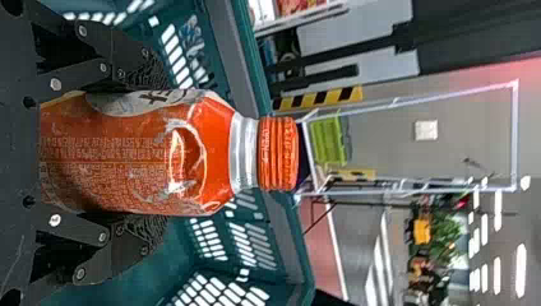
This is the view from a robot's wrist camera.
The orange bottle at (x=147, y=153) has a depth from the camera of five inches.
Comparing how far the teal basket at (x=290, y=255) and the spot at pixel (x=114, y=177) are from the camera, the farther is the teal basket at (x=290, y=255).
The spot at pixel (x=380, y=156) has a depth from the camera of eighty inches.
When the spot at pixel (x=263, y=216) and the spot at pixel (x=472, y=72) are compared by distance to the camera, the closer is the spot at pixel (x=263, y=216).
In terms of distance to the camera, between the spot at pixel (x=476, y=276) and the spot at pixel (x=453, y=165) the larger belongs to the spot at pixel (x=476, y=276).
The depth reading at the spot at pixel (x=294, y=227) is fifteen inches.
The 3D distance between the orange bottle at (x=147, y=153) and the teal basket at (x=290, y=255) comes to thirteen inches.
